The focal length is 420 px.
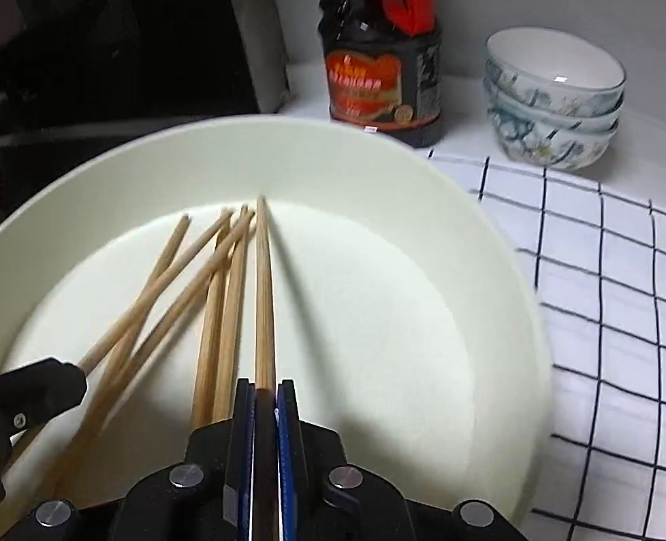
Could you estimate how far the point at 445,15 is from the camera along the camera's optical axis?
1.095ft

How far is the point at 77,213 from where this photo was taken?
233 millimetres

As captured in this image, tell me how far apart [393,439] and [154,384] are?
11.4cm

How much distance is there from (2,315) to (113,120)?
1.104 feet

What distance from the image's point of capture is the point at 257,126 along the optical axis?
23.3 centimetres

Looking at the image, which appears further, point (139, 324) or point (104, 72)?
point (104, 72)

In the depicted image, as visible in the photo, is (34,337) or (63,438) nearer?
(63,438)

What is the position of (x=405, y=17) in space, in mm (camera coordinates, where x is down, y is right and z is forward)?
(-184, 60, 264)

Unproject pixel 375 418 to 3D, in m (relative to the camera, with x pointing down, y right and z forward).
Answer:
(0.062, 0.019, 0.169)

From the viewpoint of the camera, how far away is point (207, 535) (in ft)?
0.20

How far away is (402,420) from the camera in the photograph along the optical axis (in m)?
0.17

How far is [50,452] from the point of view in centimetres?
15.5

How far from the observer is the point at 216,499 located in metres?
0.07

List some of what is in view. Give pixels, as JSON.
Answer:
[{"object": "checked cloth", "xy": [635, 312]}]

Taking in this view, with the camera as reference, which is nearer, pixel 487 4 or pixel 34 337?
pixel 34 337

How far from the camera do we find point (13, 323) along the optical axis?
0.679ft

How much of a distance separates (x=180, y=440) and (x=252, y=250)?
0.12 m

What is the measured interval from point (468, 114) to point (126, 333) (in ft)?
1.15
